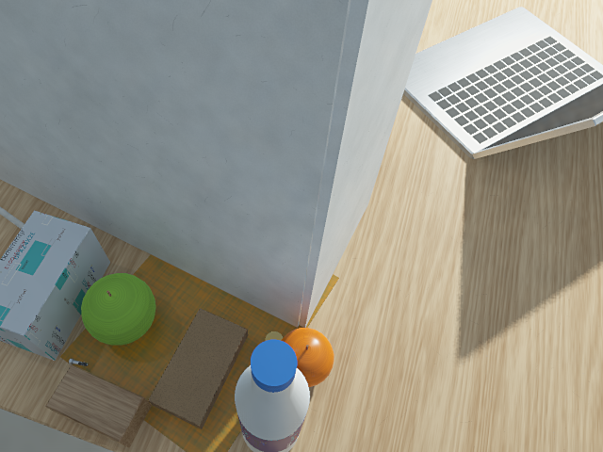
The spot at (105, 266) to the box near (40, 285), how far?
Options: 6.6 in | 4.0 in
4.0 in

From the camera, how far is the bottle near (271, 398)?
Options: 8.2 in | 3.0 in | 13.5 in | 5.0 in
13.5 in

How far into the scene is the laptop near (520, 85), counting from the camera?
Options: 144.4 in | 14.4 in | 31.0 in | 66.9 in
31.0 in

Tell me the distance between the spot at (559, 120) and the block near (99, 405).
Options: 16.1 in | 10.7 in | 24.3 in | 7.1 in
24.3 in

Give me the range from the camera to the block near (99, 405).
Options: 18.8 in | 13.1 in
18.8 in

